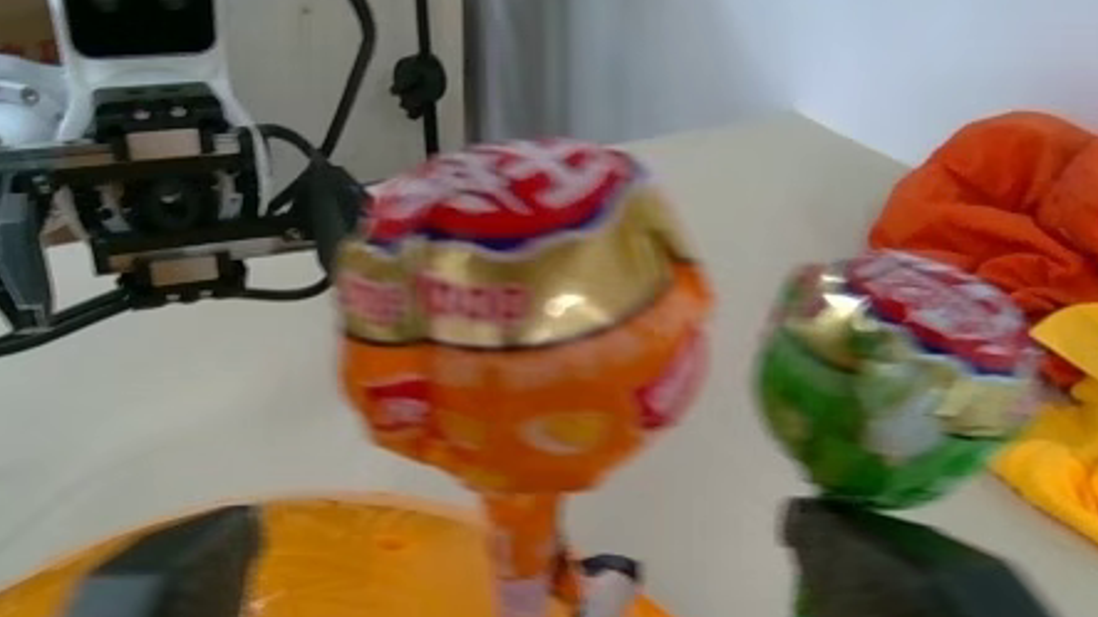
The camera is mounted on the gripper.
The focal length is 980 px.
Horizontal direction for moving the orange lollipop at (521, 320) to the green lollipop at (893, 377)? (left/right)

Right

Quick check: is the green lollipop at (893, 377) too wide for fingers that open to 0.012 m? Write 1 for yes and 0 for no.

1

